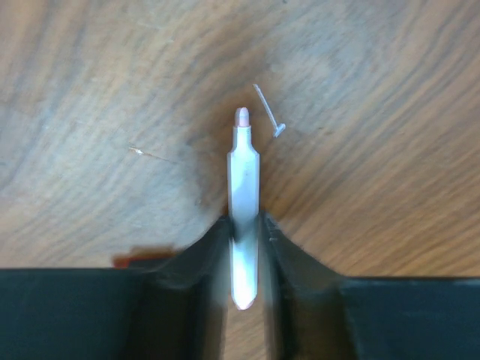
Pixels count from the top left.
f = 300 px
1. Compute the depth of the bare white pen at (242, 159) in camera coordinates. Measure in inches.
5.0in.
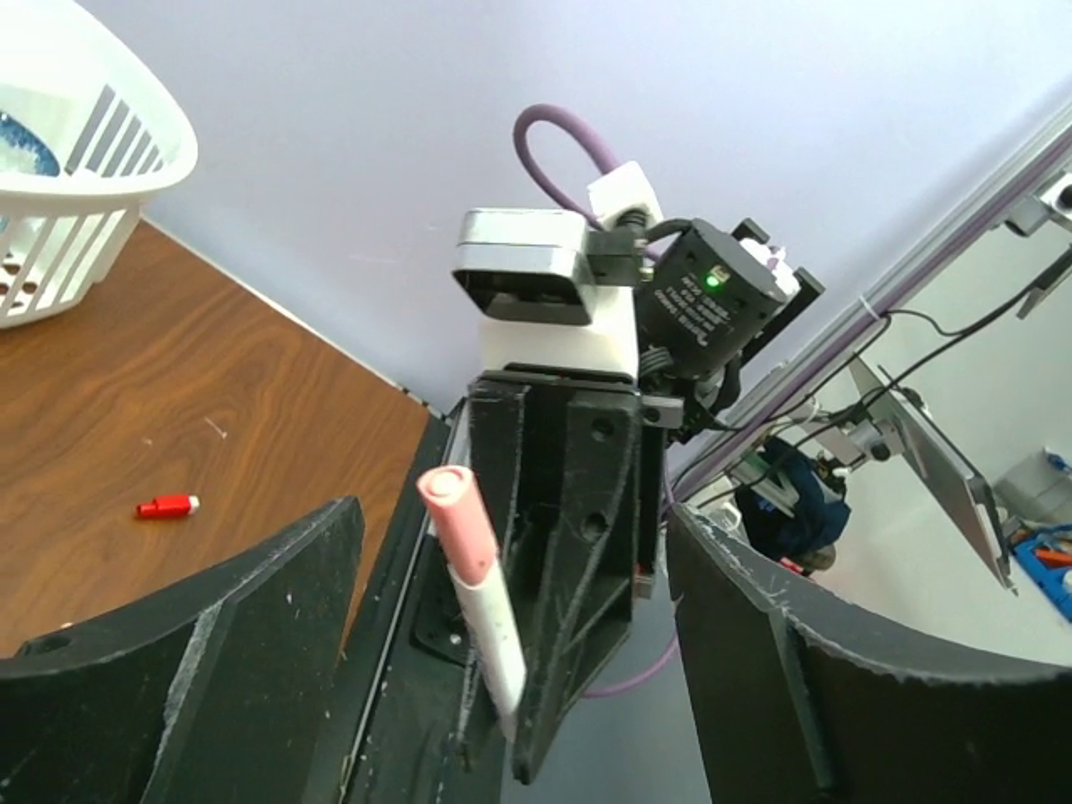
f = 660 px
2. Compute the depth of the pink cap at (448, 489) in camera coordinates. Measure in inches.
5.7in.
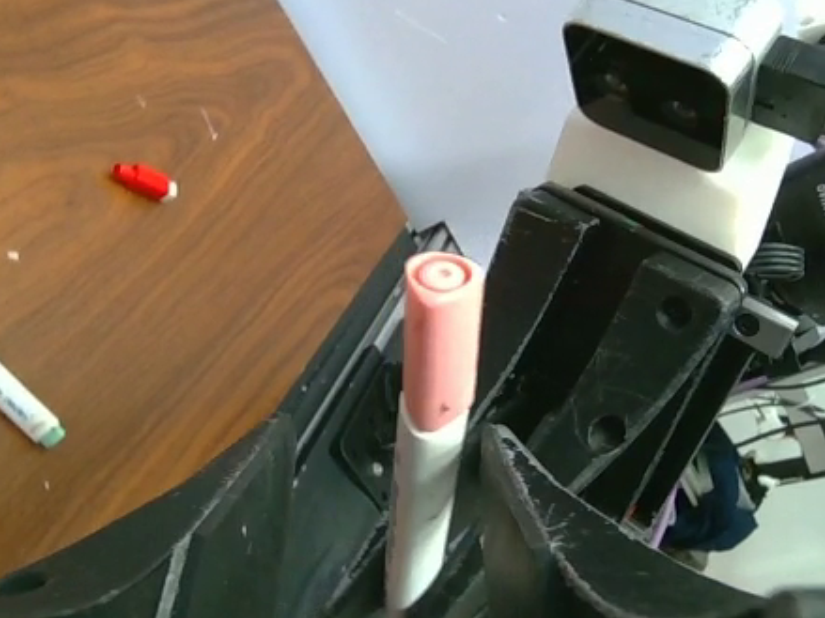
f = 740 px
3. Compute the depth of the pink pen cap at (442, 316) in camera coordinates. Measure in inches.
4.4in.
